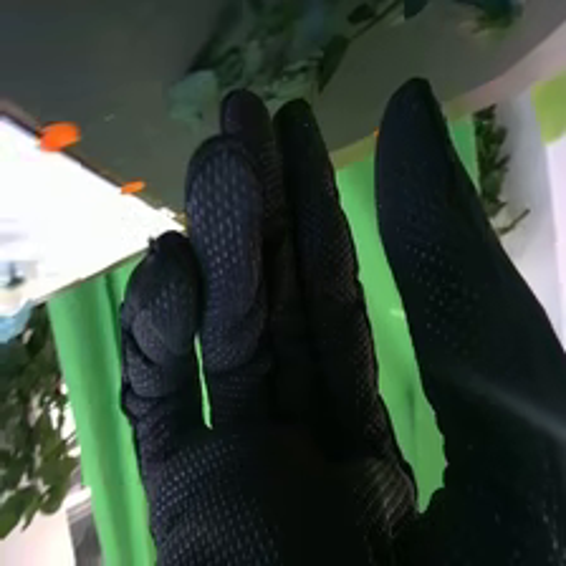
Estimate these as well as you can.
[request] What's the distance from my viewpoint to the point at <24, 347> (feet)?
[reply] approximately 7.4 feet
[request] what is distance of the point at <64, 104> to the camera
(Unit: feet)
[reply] approximately 0.4 feet
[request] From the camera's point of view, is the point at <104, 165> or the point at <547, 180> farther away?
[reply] the point at <547, 180>
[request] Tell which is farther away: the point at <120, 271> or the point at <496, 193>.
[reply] the point at <496, 193>
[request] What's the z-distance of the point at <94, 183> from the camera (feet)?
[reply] approximately 0.6 feet
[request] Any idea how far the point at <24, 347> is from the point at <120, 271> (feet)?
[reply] approximately 5.6 feet
